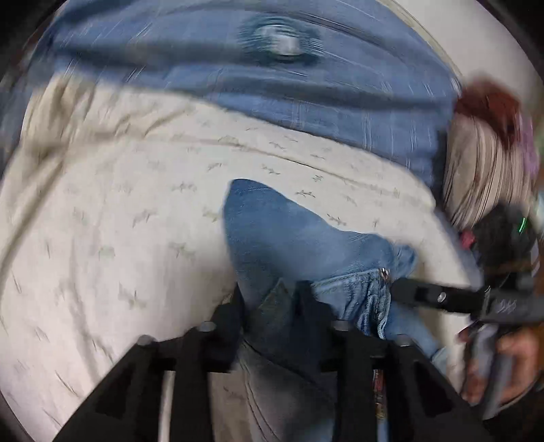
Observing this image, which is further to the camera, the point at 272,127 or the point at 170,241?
the point at 272,127

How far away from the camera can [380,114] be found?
1.197 feet

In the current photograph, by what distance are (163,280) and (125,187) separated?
4.42 inches

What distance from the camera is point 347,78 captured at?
30.0 centimetres

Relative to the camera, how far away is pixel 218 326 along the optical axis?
0.080 metres

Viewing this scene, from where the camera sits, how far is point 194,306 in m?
0.136

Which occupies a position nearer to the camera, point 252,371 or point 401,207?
point 252,371

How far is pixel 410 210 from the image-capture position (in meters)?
0.322

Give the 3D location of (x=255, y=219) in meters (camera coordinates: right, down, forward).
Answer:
(-0.010, -0.009, 0.135)

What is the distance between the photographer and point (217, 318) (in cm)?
8.7

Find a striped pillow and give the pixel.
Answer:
(486,170)

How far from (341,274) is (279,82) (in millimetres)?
320

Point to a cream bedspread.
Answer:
[118, 203]

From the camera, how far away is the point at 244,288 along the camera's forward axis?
0.379 ft

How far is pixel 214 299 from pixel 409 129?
0.551m

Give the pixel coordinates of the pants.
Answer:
(292, 238)

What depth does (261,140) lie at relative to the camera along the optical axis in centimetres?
28.4

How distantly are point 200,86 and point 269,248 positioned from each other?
0.983 ft

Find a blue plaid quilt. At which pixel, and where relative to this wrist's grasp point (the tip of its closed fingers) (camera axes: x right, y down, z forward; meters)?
(272, 85), offset (0.003, -0.281, 0.155)

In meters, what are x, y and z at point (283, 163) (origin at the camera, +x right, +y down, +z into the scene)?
(0.017, -0.095, 0.273)

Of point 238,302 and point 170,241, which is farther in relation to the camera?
point 170,241
